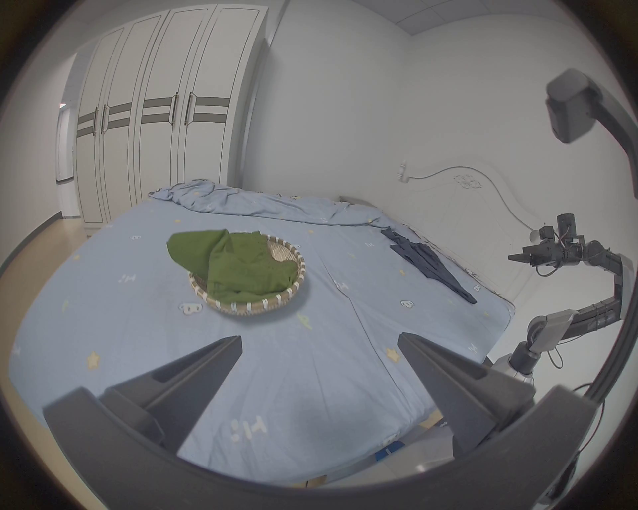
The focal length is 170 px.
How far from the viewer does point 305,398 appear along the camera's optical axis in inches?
8.79

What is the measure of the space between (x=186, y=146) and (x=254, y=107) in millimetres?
802

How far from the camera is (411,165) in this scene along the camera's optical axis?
139.3 centimetres

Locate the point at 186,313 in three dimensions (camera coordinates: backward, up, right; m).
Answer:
(-0.291, -0.121, -0.273)

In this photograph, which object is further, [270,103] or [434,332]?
[270,103]

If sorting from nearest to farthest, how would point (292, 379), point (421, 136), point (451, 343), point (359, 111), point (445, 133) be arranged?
point (292, 379)
point (451, 343)
point (445, 133)
point (421, 136)
point (359, 111)

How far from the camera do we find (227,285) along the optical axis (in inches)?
9.92

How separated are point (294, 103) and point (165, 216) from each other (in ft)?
5.227

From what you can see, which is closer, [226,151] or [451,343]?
[451,343]

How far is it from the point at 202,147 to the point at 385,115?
1.972 metres

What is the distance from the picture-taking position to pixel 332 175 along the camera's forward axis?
187.2 centimetres

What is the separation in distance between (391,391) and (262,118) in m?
2.043

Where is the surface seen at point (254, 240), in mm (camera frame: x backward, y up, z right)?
(-446, 41, -173)

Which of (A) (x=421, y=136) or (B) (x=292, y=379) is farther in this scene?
(A) (x=421, y=136)

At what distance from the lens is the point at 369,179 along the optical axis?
79.50 inches

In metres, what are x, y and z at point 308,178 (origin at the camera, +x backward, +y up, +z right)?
(-1.821, 0.860, -0.116)

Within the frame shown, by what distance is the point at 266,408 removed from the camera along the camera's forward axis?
0.641 ft

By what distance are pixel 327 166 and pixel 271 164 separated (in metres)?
0.616

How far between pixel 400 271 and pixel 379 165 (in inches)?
65.90

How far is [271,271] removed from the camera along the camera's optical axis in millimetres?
363

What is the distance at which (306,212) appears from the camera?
959 millimetres

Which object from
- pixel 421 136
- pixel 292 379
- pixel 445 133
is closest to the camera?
pixel 292 379

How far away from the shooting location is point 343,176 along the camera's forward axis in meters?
1.916
